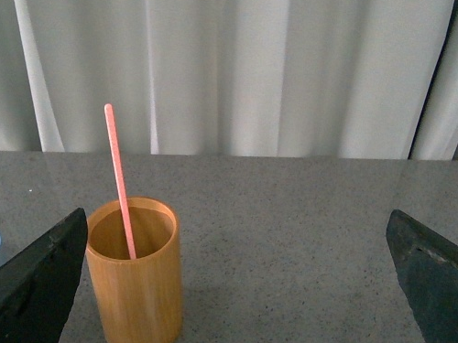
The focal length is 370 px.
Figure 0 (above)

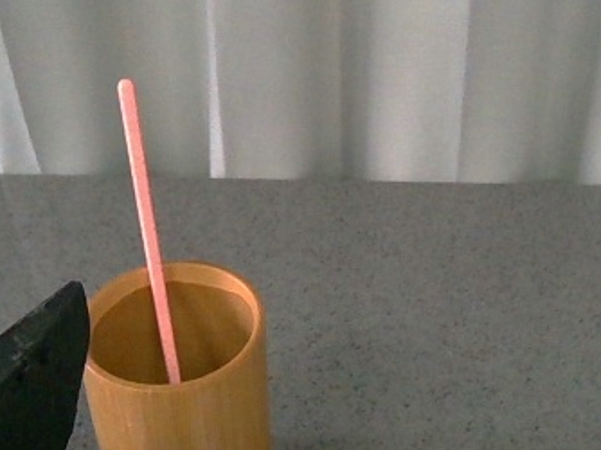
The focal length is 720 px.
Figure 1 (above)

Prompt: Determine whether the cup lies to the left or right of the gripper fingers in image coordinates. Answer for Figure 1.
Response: left

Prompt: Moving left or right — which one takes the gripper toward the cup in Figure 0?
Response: left

